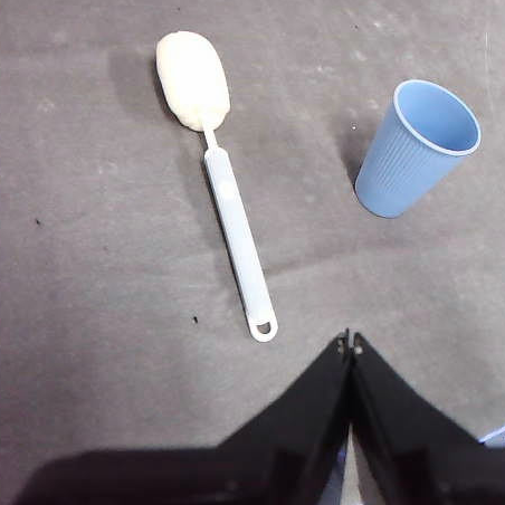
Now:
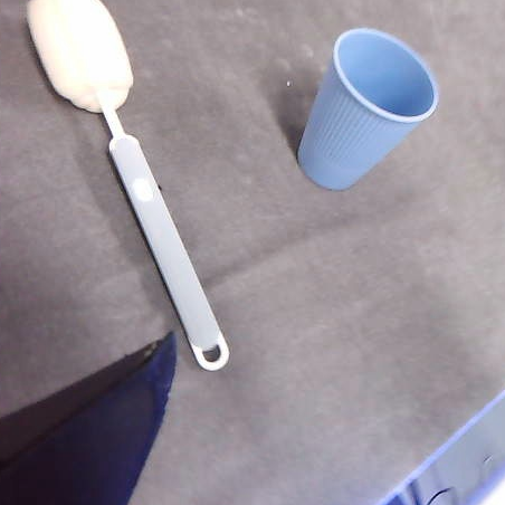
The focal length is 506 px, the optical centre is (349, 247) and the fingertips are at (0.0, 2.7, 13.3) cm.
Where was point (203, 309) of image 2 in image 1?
[262, 290]
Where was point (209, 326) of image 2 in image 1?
[264, 306]
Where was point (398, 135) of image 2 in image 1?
[443, 168]
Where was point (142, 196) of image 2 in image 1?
[225, 195]
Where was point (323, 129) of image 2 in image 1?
[379, 158]
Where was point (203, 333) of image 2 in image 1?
[259, 310]
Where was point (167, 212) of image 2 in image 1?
[243, 211]
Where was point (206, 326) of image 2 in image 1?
[262, 305]
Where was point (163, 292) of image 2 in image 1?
[231, 273]
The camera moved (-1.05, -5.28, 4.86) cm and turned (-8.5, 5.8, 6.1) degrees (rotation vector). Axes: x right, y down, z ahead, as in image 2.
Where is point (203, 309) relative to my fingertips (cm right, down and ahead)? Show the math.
Same point in image 1: (262, 290)
Lens distortion: small
Corrected for the turn = (262, 290) rotated by (8.5, -5.8, -6.1) degrees = (210, 227)
Shift in y = 227 - 309 = -82 px
Pixels from centre = 227 - 247 = -20 px
Depth = (focal length * move down - pixels from centre * move ahead) / shift = (506 * (-5.28) - (-20) * 4.86) / (-82) = (-2671.68 - (-97.2)) / (-82) = -2574.48 / (-82) = 31.4 cm
Right of the camera = (x - centre x) * depth / focal length = (203 - 349) * 31.4 / 506 = -9.1 cm
Down from the camera = (y - centre y) * depth / focal length = (309 - 247) * 31.4 / 506 = 3.8 cm
Offset = (right, down, depth) - fingertips = (-9.1, 3.8, 31.4) - (0.0, 2.7, 13.3) = (-9.1, 1.1, 18.1) cm
Would the fingertips close on that exact spot? no
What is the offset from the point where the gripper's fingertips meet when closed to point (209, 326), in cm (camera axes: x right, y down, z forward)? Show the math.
Same point in image 1: (264, 306)
Lens distortion: small
Corrected for the turn = (264, 306) rotated by (8.5, -5.8, -6.1) degrees = (214, 243)
Shift in y = 243 - 326 = -83 px
Pixels from centre = 243 - 247 = -4 px
Depth = (focal length * move down - pixels from centre * move ahead) / shift = (506 * (-5.28) - (-4) * 4.86) / (-83) = (-2671.68 - (-19.44)) / (-83) = -2652.24 / (-83) = 32.0 cm
Right of the camera = (x - centre x) * depth / focal length = (209 - 349) * 32.0 / 506 = -8.9 cm
Down from the camera = (y - centre y) * depth / focal length = (326 - 247) * 32.0 / 506 = 5.0 cm
Offset = (right, down, depth) - fingertips = (-8.9, 5.0, 32.0) - (0.0, 2.7, 13.3) = (-8.9, 2.3, 18.7) cm
Would the fingertips close on that exact spot? no
